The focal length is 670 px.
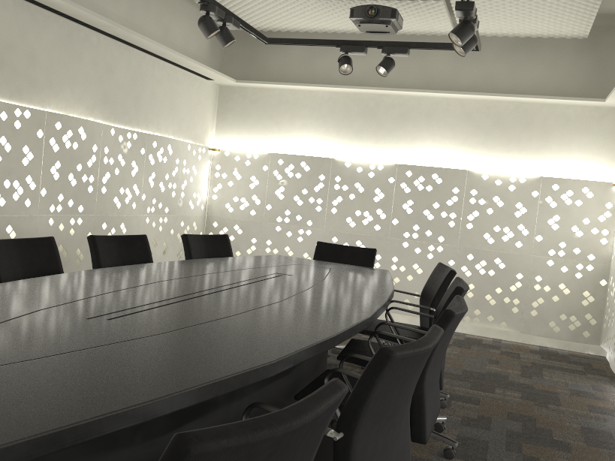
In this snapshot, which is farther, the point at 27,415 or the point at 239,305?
the point at 239,305

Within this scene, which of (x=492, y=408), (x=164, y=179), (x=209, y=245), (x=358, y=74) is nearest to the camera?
(x=492, y=408)

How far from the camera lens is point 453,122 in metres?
5.83

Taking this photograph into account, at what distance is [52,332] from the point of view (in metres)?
1.67

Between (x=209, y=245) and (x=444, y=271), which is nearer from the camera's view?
(x=444, y=271)

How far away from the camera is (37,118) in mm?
4035

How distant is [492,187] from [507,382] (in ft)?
6.22

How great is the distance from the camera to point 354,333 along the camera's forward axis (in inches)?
88.0

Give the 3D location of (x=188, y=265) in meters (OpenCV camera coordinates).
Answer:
(-0.59, 0.17, 3.28)

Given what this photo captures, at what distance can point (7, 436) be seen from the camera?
39.7 inches

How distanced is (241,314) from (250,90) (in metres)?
4.52

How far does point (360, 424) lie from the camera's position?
1.50 metres

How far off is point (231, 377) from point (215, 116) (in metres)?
5.25

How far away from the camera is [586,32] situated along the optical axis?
5102mm

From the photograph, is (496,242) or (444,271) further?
(496,242)

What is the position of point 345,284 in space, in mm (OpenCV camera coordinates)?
(179, 261, 3195)

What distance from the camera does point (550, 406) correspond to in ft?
12.7

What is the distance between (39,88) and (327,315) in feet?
9.00

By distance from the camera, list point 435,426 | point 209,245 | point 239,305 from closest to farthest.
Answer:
point 239,305, point 435,426, point 209,245

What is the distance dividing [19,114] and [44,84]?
0.96 feet

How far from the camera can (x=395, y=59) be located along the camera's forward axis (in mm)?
5971

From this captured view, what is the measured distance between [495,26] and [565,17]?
0.57 meters

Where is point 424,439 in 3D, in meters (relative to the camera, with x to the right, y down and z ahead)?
(0.38, 0.67, 2.15)
